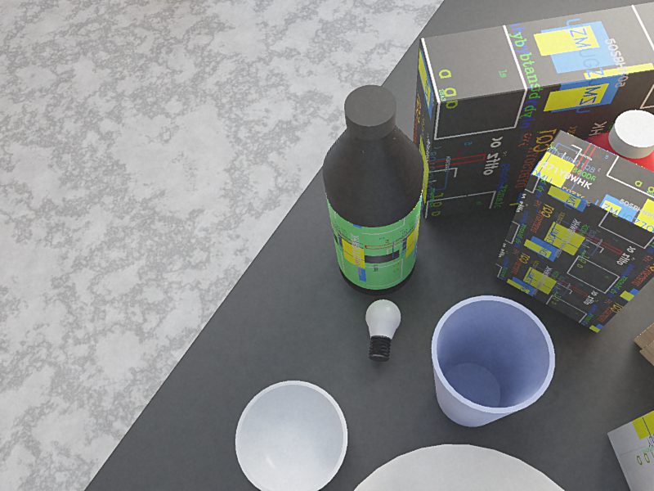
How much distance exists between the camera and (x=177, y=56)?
1821 millimetres

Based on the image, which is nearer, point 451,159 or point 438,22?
point 451,159

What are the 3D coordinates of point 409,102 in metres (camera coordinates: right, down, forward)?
(0.083, -0.145, 0.600)

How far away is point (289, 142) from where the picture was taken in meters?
1.635

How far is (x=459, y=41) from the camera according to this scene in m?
0.419

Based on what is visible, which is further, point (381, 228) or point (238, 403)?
point (238, 403)

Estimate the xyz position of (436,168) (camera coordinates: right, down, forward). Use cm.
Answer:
(8.7, -6.1, 46.8)

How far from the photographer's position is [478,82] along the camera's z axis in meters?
0.402

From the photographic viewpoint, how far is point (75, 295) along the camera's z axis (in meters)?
1.486

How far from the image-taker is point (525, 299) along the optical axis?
0.497m

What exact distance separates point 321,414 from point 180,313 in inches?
40.92

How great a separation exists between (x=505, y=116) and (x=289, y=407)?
27.4 centimetres

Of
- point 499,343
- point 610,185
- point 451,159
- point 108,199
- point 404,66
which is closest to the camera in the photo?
point 610,185

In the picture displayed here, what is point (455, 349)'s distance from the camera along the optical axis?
0.441m

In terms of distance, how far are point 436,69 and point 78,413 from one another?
4.095 ft

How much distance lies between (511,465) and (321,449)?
0.140 m

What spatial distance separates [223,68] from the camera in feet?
5.843
